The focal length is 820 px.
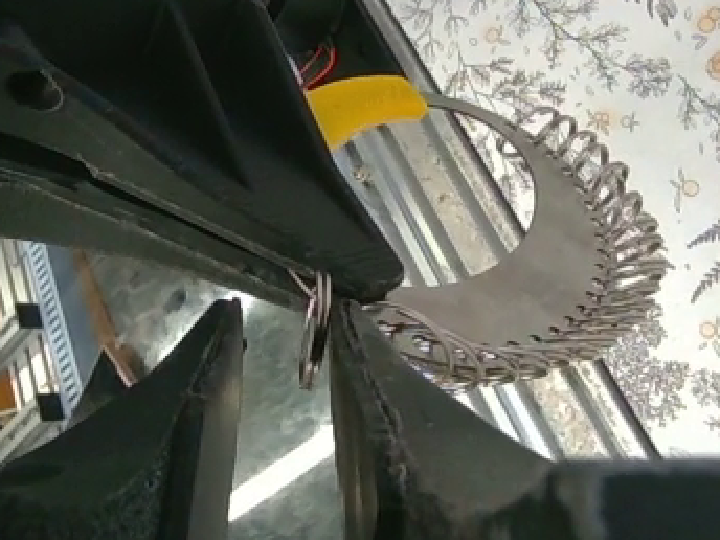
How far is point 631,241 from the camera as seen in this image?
0.732 ft

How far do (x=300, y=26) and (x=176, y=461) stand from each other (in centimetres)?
52.8

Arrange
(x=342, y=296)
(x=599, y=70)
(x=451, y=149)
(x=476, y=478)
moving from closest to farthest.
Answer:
(x=476, y=478), (x=342, y=296), (x=599, y=70), (x=451, y=149)

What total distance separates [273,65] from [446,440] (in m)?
0.123

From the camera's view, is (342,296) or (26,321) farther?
(26,321)

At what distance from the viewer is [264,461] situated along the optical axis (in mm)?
629

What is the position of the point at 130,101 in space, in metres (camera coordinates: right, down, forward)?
(-0.048, -0.035, 0.166)

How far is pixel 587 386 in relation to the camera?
18.66 inches

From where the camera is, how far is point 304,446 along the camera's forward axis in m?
0.604

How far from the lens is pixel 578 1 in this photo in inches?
19.12

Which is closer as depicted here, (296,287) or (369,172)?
(296,287)

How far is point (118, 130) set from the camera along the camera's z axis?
0.487ft

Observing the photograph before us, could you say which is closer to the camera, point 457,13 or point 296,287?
point 296,287

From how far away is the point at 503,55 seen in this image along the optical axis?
0.516 metres

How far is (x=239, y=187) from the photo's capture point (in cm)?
16.2

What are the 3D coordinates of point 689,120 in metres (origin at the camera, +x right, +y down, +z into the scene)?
(0.174, -0.080, 0.443)

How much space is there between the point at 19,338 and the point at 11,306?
63mm

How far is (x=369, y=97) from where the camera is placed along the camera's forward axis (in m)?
0.230

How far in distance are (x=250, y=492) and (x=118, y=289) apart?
24.7 centimetres

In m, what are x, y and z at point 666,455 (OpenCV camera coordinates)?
(0.153, 0.092, 0.434)

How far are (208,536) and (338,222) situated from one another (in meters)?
0.102

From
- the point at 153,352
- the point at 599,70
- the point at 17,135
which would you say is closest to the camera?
the point at 17,135

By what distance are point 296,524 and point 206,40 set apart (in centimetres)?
48.4
